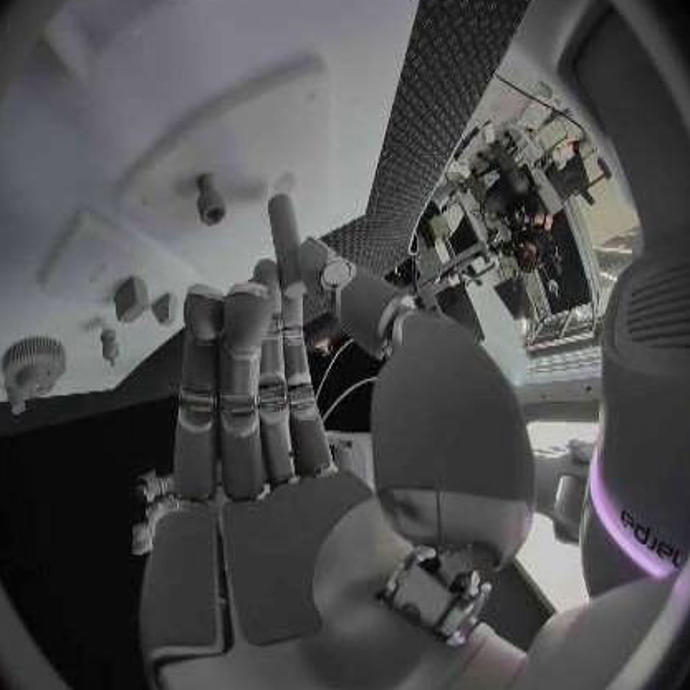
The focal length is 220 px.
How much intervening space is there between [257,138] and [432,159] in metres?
0.201

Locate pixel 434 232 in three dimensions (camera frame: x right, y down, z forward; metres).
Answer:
(0.524, -0.522, 1.176)

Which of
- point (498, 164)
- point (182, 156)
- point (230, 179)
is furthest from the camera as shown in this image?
point (498, 164)

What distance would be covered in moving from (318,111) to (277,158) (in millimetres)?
33

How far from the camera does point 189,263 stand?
0.457ft

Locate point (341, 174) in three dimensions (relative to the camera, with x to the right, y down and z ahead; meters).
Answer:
(-0.002, -0.110, 0.159)

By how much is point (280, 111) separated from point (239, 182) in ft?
0.140

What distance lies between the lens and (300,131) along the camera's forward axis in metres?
0.103

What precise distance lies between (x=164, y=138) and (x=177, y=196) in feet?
0.103

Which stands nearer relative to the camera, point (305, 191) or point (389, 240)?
point (305, 191)

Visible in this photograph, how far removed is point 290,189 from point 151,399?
491 mm

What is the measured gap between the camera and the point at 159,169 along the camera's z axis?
6.9 cm

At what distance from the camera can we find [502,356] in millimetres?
3029

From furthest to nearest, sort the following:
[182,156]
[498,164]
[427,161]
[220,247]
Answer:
1. [498,164]
2. [427,161]
3. [220,247]
4. [182,156]

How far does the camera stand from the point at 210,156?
83 mm

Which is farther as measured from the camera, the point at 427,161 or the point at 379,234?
the point at 379,234

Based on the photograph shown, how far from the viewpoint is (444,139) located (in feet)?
0.588

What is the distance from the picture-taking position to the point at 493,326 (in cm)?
290.4

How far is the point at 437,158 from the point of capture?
0.678 ft

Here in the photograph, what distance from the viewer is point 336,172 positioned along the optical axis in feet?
0.506

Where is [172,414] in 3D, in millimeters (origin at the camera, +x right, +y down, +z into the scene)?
(-405, 133, 418)

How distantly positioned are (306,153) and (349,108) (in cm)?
3.5

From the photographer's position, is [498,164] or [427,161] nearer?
[427,161]
